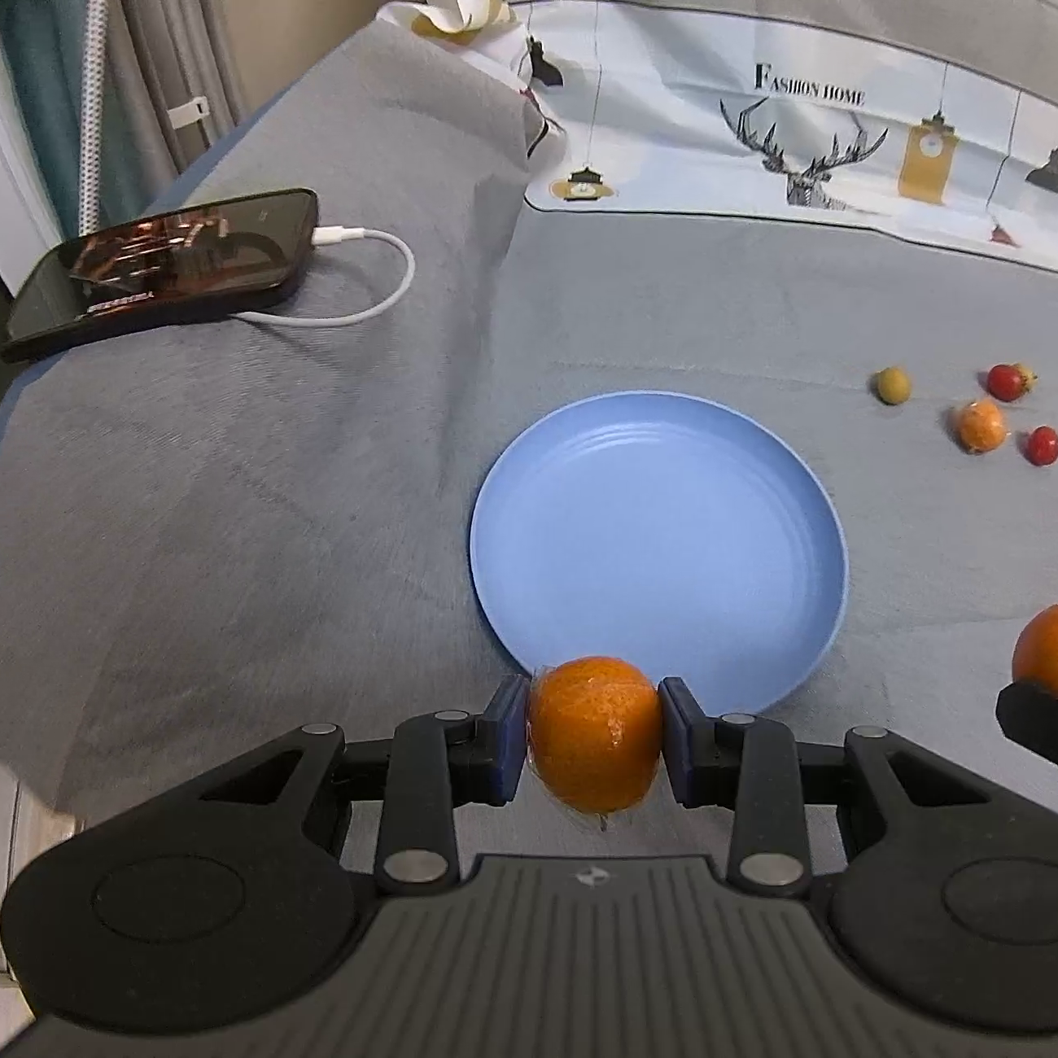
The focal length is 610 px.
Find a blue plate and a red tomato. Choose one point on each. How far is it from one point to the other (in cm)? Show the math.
Blue plate: at (653, 531), depth ~ 33.2 cm
Red tomato: at (1042, 446), depth ~ 37.8 cm
Difference in the image plane ~ 32.5 cm
Depth difference = 37.8 - 33.2 = 4.6 cm
Distance = sqrt(difference in the image plane**2 + depth difference**2) = sqrt(32.5**2 + 4.6**2) = 32.8 cm
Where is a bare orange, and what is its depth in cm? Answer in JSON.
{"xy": [594, 710], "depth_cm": 12.8}
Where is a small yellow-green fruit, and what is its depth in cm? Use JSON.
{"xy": [892, 383], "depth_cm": 40.0}
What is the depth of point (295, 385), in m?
0.21
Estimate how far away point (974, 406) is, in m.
0.38
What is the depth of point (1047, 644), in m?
0.14
